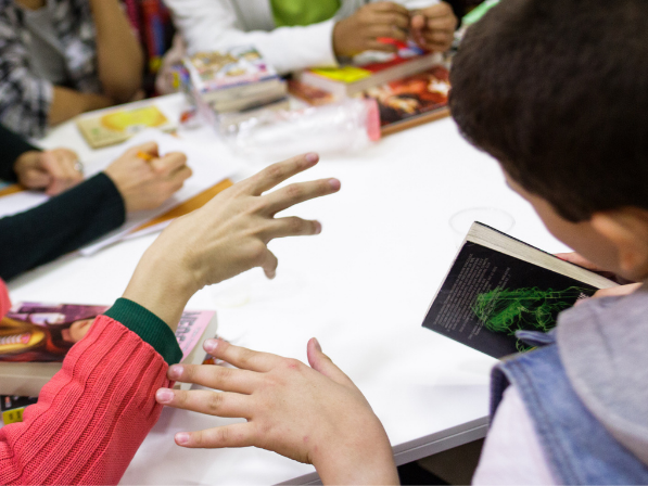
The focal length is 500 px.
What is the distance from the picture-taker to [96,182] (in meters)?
0.89

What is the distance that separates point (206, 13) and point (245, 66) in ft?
1.24

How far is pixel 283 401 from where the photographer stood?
507mm

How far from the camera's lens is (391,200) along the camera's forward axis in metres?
0.90

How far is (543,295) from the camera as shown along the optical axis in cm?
54

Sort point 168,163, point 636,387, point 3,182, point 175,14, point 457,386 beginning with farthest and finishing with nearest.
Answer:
point 175,14 → point 3,182 → point 168,163 → point 457,386 → point 636,387

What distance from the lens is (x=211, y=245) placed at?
60cm

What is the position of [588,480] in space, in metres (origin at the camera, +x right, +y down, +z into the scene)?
(0.18, 0.16, 0.36)

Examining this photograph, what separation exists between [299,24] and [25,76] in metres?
0.79

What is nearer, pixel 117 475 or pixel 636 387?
pixel 636 387

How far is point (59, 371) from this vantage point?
0.53 meters

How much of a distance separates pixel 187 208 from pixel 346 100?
434 millimetres

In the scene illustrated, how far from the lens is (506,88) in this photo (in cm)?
37

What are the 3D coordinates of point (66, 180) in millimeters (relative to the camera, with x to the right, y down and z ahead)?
(-531, -129, 1017)

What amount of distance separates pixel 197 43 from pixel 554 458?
4.64ft

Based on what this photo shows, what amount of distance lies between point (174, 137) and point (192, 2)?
1.71 ft

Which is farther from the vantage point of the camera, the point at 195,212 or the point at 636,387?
the point at 195,212

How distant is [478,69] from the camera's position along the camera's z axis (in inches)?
15.4

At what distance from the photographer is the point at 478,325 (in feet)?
1.88

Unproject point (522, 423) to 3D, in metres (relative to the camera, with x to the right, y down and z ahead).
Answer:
(0.15, 0.13, 0.38)

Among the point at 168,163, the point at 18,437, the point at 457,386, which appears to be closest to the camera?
the point at 18,437

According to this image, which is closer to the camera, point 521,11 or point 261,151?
point 521,11
